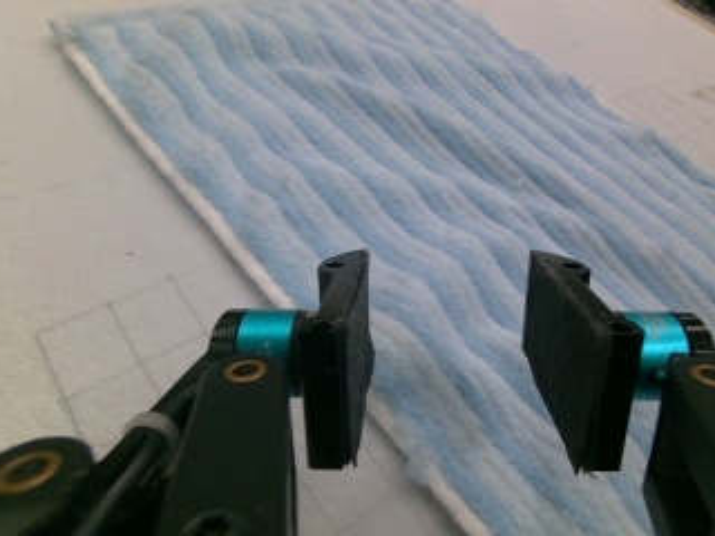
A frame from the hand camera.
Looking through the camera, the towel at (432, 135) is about 247 mm away.
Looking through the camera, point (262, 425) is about 59 mm away.
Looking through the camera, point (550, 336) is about 93 mm away.
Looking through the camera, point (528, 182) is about 236 mm away.
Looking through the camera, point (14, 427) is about 132 mm away.
